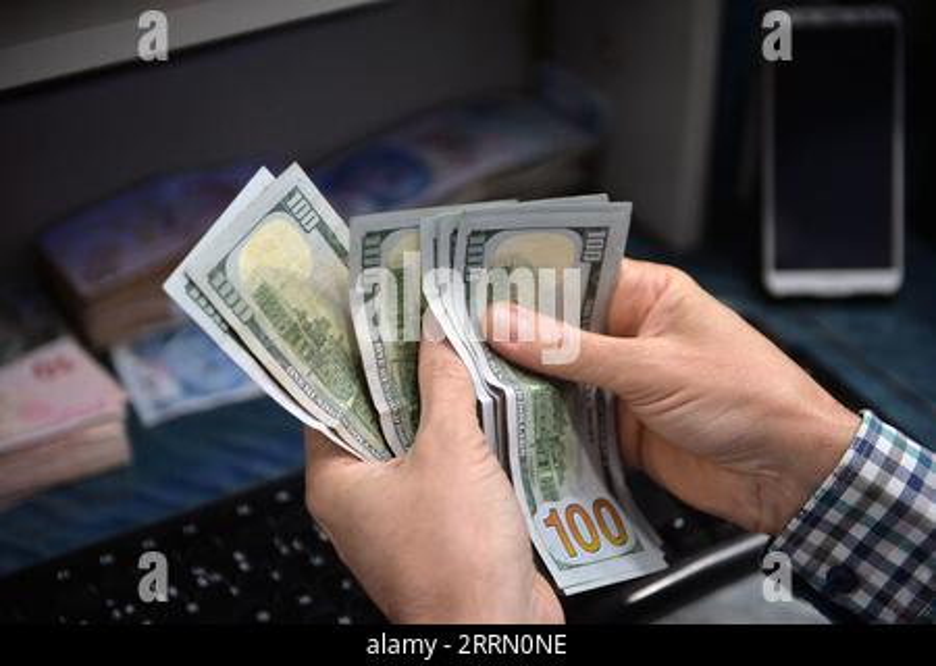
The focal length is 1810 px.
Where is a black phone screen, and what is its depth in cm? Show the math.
Position in the image: (835, 148)
Endpoints: (826, 269), (843, 28)
Apparent size = sqrt((843 - 826)**2 + (269 - 28)**2) = 242 px
True size ~ 11.7 cm
Distance from the camera = focal length * true size / apparent size = 1810 * 11.7 / 242 = 87.5 cm
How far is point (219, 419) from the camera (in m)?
0.835
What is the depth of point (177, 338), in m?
0.874
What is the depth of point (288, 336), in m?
0.674
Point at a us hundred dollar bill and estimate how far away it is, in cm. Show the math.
Position in the image: (554, 408)
Endpoints: (525, 213), (591, 583)
Apparent size = sqrt((591 - 525)**2 + (583 - 213)**2) = 376 px
True size ~ 14.6 cm
Distance from the camera = focal length * true size / apparent size = 1810 * 14.6 / 376 = 70.3 cm
